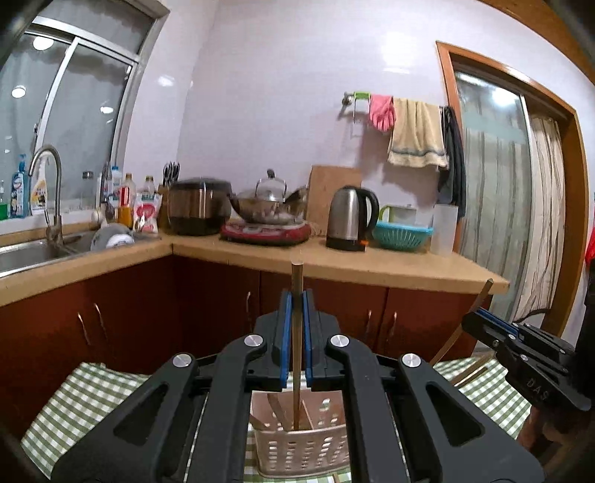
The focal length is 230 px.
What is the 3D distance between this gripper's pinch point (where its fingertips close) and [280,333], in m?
0.04

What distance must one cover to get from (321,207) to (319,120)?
0.48 m

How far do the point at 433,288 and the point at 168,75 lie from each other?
181.3 cm

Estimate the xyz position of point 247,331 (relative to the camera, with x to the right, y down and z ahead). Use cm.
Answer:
(-16.7, 30.2, 70.6)

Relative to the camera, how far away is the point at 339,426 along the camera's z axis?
0.17 m

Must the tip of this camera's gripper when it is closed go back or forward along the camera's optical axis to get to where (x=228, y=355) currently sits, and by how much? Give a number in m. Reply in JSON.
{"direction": "back", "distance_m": 0.061}

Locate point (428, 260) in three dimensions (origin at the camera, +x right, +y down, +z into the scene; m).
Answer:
(0.466, 0.074, 0.726)

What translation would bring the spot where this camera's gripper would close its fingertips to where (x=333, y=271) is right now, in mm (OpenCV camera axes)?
(94, 46, 463)

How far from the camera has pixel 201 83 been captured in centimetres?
124.2

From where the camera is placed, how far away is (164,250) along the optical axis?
69.6 centimetres

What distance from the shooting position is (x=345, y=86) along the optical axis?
3.391 ft

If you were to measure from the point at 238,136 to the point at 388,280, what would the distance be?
1.13 metres

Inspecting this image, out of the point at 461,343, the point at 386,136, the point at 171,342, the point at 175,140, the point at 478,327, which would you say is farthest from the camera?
the point at 175,140

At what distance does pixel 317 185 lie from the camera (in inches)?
43.88

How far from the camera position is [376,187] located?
42.41 inches

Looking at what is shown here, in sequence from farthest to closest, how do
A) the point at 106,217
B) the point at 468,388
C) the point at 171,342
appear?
the point at 106,217, the point at 171,342, the point at 468,388

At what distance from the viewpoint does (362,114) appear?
103.5cm

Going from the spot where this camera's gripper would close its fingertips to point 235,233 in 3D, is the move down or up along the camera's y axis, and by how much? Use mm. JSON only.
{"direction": "up", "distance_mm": 59}

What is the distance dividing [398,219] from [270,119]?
86.8 cm

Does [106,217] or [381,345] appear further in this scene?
[106,217]

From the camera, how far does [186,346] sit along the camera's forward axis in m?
0.80

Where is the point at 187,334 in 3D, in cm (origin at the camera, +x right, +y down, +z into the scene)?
(-44.2, 37.8, 78.6)

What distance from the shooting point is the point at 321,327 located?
0.303ft

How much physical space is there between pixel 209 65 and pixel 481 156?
6.527ft

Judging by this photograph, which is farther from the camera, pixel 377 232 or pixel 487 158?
pixel 487 158

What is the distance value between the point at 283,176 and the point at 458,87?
1410 millimetres
